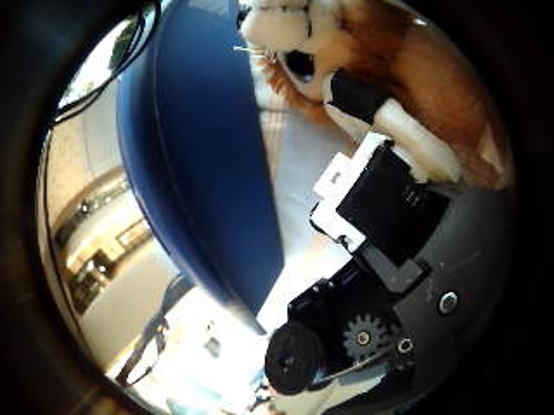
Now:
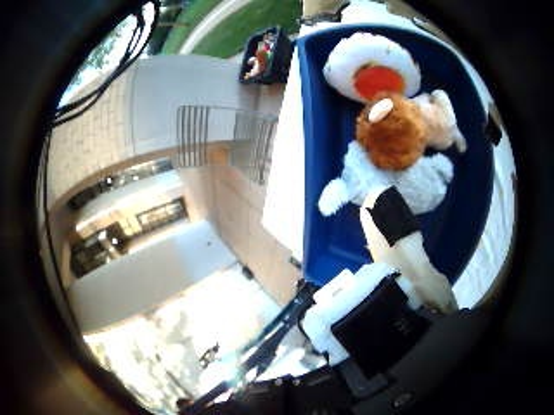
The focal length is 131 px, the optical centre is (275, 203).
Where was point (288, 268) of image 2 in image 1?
hidden
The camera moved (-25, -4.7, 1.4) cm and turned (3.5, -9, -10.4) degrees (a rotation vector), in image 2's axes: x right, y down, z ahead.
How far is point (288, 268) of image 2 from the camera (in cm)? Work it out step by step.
Same point in image 1: hidden, so can't triangulate
Depth: about 180.4 cm
